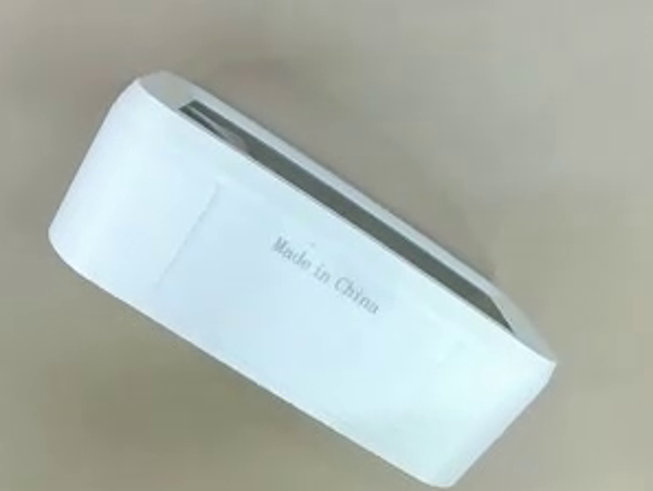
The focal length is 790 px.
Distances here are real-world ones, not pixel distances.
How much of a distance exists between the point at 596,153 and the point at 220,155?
0.141m

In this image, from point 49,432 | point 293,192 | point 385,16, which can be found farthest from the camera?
point 49,432

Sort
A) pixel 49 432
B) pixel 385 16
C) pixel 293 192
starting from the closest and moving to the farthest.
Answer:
pixel 293 192, pixel 385 16, pixel 49 432

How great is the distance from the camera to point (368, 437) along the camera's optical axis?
0.202 meters

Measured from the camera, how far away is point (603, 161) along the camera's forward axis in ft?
0.858

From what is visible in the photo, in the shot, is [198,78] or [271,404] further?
[271,404]

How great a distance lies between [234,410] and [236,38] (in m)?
0.128

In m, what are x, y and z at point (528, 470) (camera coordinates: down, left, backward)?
(0.083, -0.078, -0.286)

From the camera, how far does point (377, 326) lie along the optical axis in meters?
0.193

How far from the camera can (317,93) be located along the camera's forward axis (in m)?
0.253

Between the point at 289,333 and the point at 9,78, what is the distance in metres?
0.134

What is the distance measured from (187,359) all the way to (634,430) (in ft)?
0.560

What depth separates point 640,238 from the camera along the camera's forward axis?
0.268 metres

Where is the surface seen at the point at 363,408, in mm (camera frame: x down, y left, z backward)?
(41, -10, -199)

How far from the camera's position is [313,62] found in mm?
251

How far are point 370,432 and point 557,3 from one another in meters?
0.152

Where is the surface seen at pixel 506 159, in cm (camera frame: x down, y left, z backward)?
(-3.0, -6.0, -26.0)

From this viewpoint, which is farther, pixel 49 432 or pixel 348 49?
pixel 49 432

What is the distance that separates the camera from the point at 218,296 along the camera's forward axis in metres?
0.190

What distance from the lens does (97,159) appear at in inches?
7.37

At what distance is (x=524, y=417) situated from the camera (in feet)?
0.922
